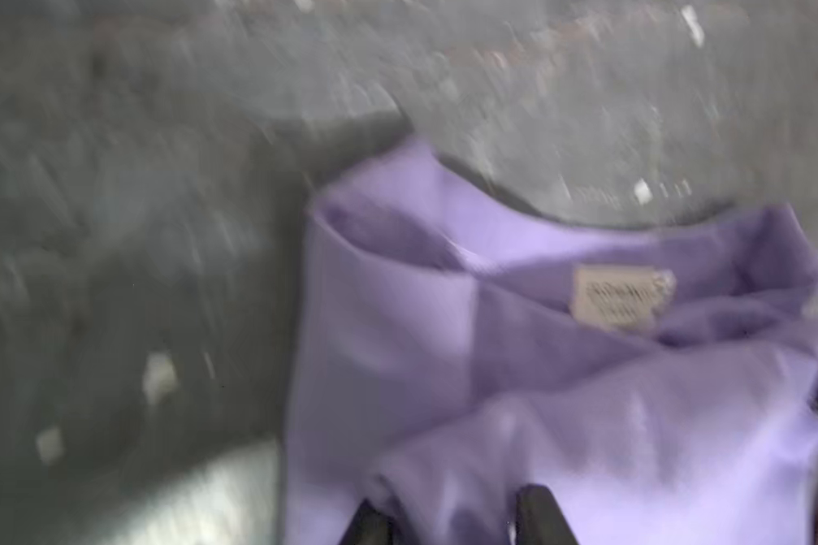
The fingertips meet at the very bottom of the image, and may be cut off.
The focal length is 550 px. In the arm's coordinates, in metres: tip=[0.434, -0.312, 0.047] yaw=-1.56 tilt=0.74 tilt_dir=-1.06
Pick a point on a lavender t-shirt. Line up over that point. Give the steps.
Lavender t-shirt: pixel (649, 472)
Going straight down, the gripper lands at: (452, 537)
Gap right in the image ≈ 0.054 m
Gap up in the image ≈ -0.008 m, ignoring height (the point only appears above the landing spot because of the viewpoint)
Image right, in the arm's axes = (cos(yaw), sin(yaw)) = (cos(-1.56), sin(-1.56)) = (0.011, -1.000)
Image up, in the arm's axes = (-sin(yaw), cos(yaw)) = (1.000, 0.011)
Move = gap right × image right + gap up × image up = 0.054 × (0.011, -1.000) + (-0.008) × (1.000, 0.011) = (-0.007, -0.054) m
Target = tip + move = (0.434, -0.312) + (-0.007, -0.054) = (0.427, -0.366) m
Length of the move = √((-0.007)² + (-0.054)²) = 0.054 m
Lined up to begin with (within 0.02 m)? 0.054 ≥ 0.02, so no
